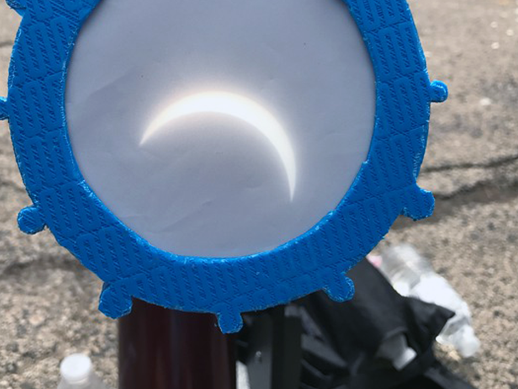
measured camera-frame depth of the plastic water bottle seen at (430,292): 4.7 feet.
